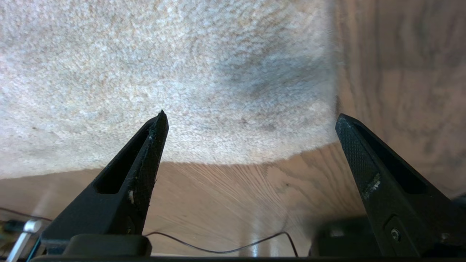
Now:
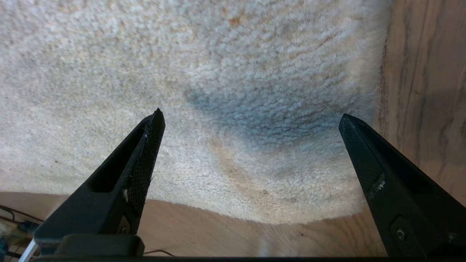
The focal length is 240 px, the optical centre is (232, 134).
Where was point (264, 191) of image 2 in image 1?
[243, 120]
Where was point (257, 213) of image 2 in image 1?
[239, 151]
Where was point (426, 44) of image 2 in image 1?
out of view
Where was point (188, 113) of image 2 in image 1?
[160, 36]
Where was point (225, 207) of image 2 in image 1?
[209, 152]
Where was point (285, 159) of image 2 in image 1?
[257, 77]
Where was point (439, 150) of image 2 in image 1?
[395, 55]
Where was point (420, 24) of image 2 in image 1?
out of view
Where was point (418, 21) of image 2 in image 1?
out of view
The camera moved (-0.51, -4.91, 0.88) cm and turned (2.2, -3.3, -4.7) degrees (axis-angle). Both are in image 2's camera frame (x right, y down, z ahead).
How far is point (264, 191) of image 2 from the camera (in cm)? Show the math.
Match in image 1: (243, 120)
Lens distortion: small
With the camera's turn undone = (243, 120) rotated by (-2.2, 3.3, 4.7) degrees = (258, 131)
Disparity in y = 131 − 191 = -60 px
Pixels from centre = 131 − 134 = -3 px
Depth = (focal length × move down − pixels from centre × move ahead) ÷ disparity = (240 × (-4.91) − (-3) × 0.88) ÷ (-60) = (-1178.4 − (-2.64)) ÷ (-60) = -1175.76 ÷ (-60) = 19.6 cm
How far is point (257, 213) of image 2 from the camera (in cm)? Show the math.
Match in image 1: (239, 151)
Lens distortion: small
With the camera's turn undone = (239, 151) rotated by (-2.2, 3.3, 4.7) degrees = (251, 161)
Disparity in y = 161 − 213 = -52 px
Pixels from centre = 161 − 134 = 27 px
Depth = (focal length × move down − pixels from centre × move ahead) ÷ disparity = (240 × (-4.91) − 27 × 0.88) ÷ (-52) = (-1178.4 − 23.76) ÷ (-52) = -1202.16 ÷ (-52) = 23.1 cm
